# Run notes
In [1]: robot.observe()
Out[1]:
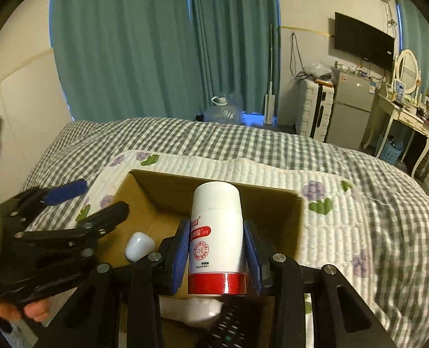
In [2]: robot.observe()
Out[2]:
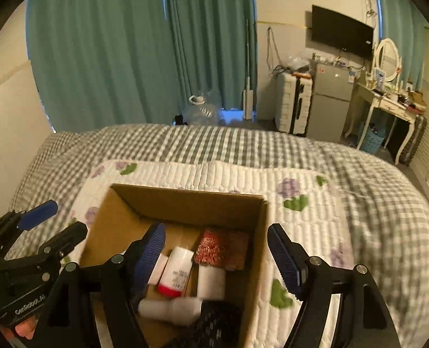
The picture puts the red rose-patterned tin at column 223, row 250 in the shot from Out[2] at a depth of 24 centimetres.
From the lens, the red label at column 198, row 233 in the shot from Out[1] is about 10 centimetres away.
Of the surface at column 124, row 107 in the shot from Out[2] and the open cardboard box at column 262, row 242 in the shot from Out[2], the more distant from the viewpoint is the surface at column 124, row 107 in the shot from Out[2].
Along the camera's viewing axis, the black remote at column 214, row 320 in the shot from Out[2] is 16 centimetres out.
